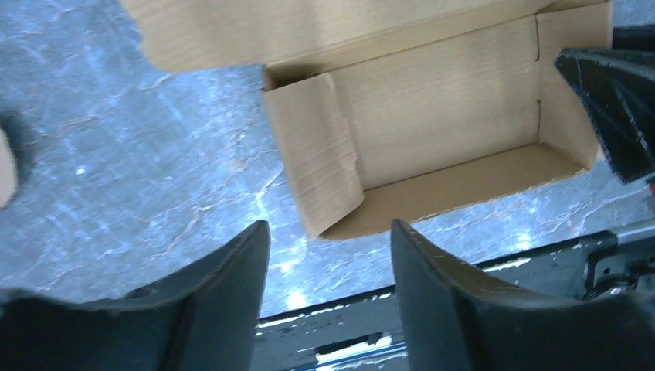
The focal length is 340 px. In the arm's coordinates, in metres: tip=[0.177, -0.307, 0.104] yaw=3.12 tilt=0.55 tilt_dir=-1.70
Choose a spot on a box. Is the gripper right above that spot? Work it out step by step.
Box: at (429, 120)
Where the gripper would land: (323, 190)
Error right in the image ~ 0.076 m
Error up in the image ~ 0.034 m
Image right, in the arm's axes = (cos(yaw), sin(yaw)) = (cos(3.12), sin(3.12)) = (-1.000, 0.022)
Image up, in the arm's axes = (-sin(yaw), cos(yaw)) = (-0.022, -1.000)
Move = error right * image right + error up * image up = 0.076 * (-1.000, 0.022) + 0.034 * (-0.022, -1.000) = (-0.077, -0.032) m
Target = tip + move = (0.177, -0.307) + (-0.077, -0.032) = (0.100, -0.339) m
Distance to move = sqrt((-0.077)**2 + (-0.032)**2) = 0.083 m
Lined up (within 0.02 m)? 0.083 >= 0.02, so no
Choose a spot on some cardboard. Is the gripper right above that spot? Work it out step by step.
Cardboard: at (8, 162)
Where the gripper would land: (323, 190)
Error right in the image ~ -0.197 m
Error up in the image ~ 0.013 m
Image right, in the arm's axes = (cos(yaw), sin(yaw)) = (cos(3.12), sin(3.12)) = (-1.000, 0.022)
Image up, in the arm's axes = (-sin(yaw), cos(yaw)) = (-0.022, -1.000)
Move = error right * image right + error up * image up = -0.197 * (-1.000, 0.022) + 0.013 * (-0.022, -1.000) = (0.197, -0.017) m
Target = tip + move = (0.177, -0.307) + (0.197, -0.017) = (0.374, -0.324) m
Distance to move = sqrt(0.197**2 + (-0.017)**2) = 0.198 m
Lined up (within 0.02 m)? 0.198 >= 0.02, so no
